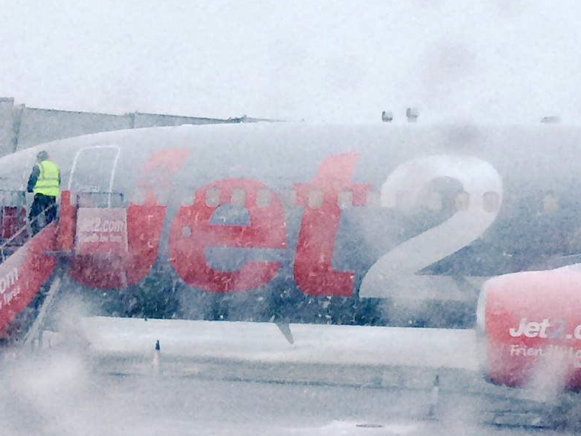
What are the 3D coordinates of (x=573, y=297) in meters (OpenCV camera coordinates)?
(3.88, 1.10, 16.61)

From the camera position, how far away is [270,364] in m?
24.4

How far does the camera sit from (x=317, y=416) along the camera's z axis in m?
17.4

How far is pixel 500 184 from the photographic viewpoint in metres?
20.8

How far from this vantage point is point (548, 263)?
20475mm

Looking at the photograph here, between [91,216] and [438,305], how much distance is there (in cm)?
612

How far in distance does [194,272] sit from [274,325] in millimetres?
15600

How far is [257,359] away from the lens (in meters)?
25.3

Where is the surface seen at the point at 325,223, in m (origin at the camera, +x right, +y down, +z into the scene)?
(0.62, 0.10, 21.16)

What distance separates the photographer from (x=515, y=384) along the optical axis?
1658 centimetres

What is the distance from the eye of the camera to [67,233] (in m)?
20.2

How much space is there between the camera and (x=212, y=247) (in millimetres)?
21469

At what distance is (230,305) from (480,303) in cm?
584

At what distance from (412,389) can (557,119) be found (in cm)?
633

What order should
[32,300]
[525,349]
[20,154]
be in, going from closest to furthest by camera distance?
[525,349], [32,300], [20,154]

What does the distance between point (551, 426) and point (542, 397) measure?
9.78 feet

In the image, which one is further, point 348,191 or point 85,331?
point 85,331

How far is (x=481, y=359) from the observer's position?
55.4 feet

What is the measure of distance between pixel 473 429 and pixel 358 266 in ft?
16.4

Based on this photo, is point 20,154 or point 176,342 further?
point 176,342

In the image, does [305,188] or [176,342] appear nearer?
[305,188]

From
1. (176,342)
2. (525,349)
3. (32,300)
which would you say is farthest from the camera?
(176,342)

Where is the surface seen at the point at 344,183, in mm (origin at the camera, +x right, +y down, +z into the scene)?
(950, -606, 21259)
